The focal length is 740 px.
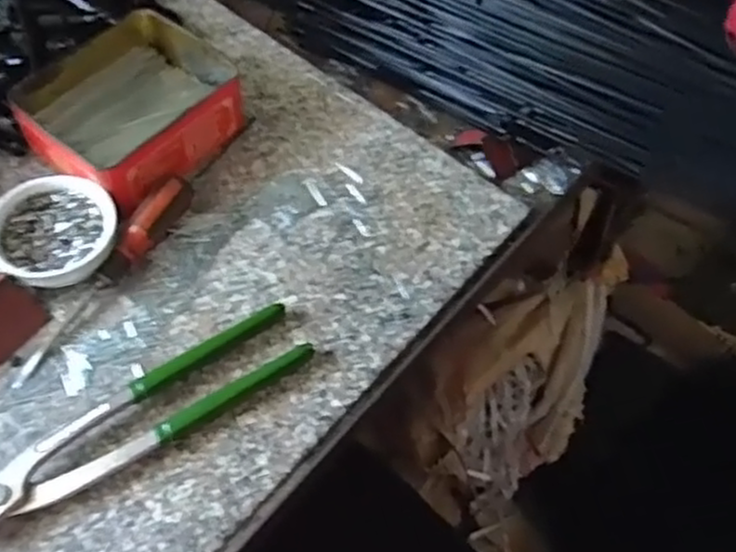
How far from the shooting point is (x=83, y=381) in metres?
0.415

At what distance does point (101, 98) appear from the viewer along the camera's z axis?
516mm

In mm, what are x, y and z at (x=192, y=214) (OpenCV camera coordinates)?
(-114, -40, 479)

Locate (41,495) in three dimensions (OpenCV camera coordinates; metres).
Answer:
(-0.162, 0.109, 0.365)

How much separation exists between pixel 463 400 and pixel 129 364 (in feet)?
1.924

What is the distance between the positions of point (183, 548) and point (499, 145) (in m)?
0.339

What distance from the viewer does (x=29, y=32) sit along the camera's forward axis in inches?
19.87

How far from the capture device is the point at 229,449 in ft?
1.314

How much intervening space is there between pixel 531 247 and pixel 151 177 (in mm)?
602

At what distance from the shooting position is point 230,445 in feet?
1.317

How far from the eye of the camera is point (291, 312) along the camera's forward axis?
449 mm

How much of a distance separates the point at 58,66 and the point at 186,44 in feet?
0.286

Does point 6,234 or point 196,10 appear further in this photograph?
point 196,10

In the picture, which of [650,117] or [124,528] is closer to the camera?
[124,528]

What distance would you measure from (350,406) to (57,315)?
0.603 feet

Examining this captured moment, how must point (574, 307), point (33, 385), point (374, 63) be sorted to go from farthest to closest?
point (574, 307)
point (374, 63)
point (33, 385)

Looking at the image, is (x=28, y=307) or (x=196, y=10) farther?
(x=196, y=10)

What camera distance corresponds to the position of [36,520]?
0.374 metres

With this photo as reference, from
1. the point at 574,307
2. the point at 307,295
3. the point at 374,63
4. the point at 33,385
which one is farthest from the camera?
the point at 574,307

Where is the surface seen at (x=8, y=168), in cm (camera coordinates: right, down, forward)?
(-24.2, -7.2, 49.1)

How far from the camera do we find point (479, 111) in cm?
53.3

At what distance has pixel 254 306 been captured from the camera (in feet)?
1.472

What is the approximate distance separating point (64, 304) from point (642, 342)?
1.145 metres
